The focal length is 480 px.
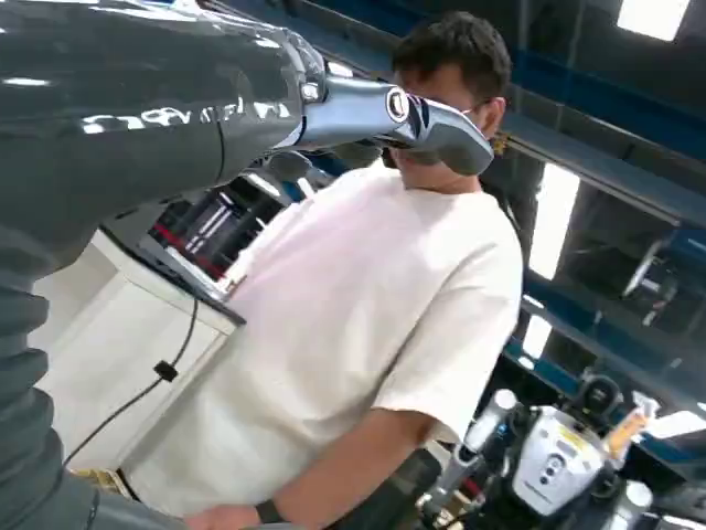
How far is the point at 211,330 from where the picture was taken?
657 millimetres

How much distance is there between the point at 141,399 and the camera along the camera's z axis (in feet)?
2.019

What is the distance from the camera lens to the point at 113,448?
2.049 feet

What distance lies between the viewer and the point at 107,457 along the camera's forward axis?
0.627 m

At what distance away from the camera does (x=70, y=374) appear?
1.691 ft

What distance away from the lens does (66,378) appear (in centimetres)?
51.4

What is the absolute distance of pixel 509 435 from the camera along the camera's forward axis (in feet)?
5.986

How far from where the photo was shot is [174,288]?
0.568 meters
